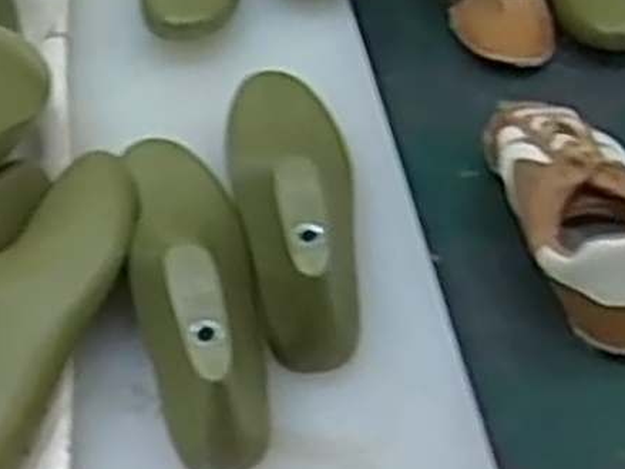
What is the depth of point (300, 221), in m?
0.66
